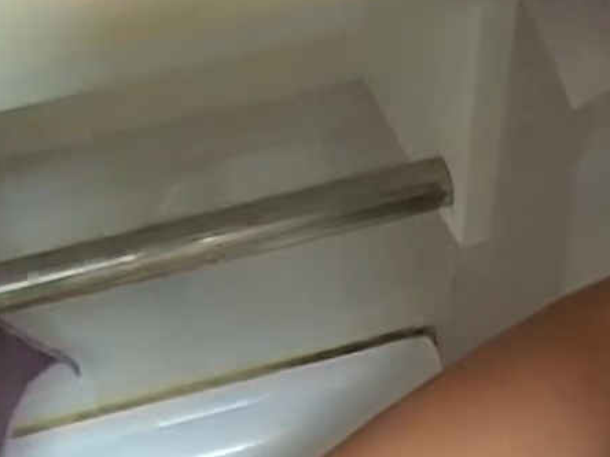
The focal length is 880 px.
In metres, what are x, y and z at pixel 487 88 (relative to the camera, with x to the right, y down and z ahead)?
(0.057, -0.045, 0.280)

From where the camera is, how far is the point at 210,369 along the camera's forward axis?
21.14 inches

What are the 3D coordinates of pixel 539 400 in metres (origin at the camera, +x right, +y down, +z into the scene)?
(0.088, 0.065, 0.349)

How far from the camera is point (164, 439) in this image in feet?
1.758

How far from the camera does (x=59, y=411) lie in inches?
20.52

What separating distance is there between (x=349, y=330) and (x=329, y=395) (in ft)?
0.136

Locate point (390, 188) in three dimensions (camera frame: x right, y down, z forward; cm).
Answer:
(3.1, -1.5, 32.3)

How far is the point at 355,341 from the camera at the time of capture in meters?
0.551

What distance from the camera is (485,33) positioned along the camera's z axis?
0.264 m

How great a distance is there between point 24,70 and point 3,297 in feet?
0.332

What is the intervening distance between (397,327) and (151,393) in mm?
155

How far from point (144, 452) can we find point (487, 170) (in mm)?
318

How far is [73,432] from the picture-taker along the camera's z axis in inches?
20.78

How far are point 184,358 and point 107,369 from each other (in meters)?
0.045

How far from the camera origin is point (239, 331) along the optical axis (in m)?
0.526

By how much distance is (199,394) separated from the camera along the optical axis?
1.769ft

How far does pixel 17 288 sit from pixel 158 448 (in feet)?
0.847

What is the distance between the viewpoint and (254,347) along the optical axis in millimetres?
536

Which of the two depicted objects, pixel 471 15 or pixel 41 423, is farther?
pixel 41 423
